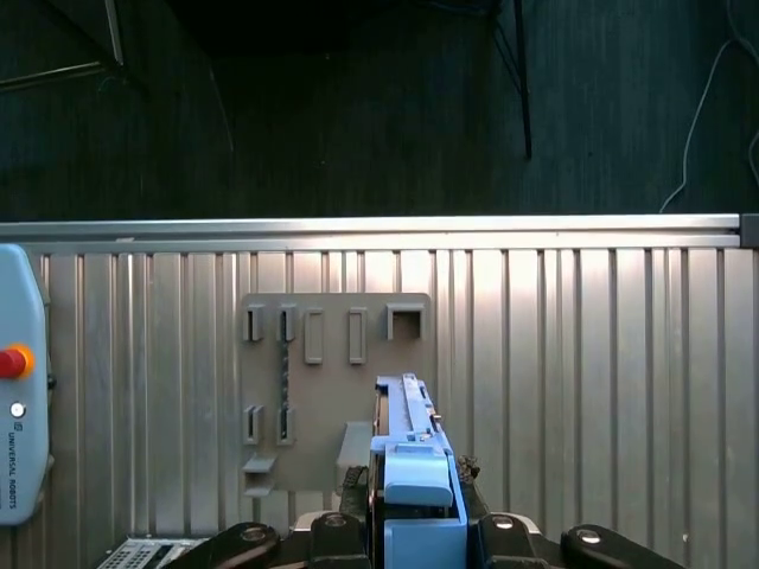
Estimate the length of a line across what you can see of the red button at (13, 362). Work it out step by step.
True size ≈ 3.0 cm
Opposite edges: (13, 349), (13, 378)
Apparent size = 378 − 349 = 29 px
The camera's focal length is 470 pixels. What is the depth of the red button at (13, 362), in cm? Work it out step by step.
Depth = focal length × true size / apparent size = 470 × 3.0 / 29 = 48.6 cm
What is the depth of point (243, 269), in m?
0.523
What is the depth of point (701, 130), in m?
1.347
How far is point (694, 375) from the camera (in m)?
0.515
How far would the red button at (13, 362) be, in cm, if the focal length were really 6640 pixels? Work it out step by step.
Depth = focal length × true size / apparent size = 6640 × 3.0 / 29 = 686.9 cm
